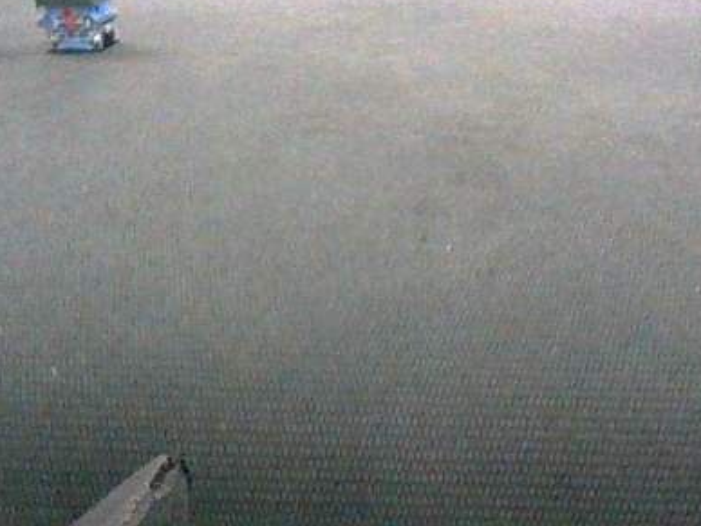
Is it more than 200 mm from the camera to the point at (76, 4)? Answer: Yep
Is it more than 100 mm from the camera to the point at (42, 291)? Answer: Yep
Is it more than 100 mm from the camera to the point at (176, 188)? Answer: Yep
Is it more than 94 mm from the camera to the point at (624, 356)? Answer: Yep
